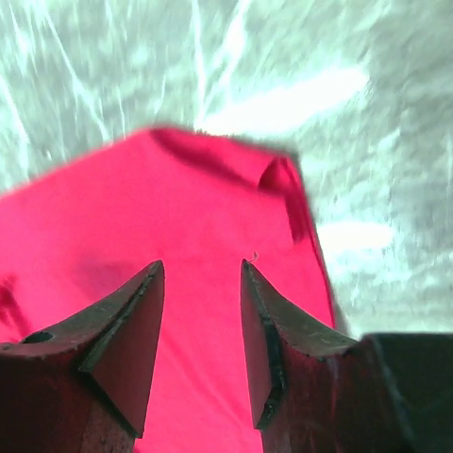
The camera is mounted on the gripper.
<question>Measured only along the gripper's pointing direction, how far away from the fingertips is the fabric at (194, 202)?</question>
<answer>Something like 97 millimeters.</answer>
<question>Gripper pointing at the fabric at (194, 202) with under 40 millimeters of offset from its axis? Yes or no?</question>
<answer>no</answer>
